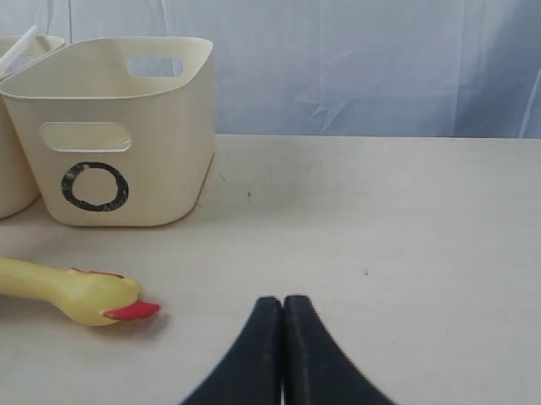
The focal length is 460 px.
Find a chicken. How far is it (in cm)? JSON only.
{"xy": [94, 298], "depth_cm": 35.0}
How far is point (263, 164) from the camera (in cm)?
61.0
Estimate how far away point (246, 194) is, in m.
0.545
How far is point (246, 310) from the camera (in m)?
0.385
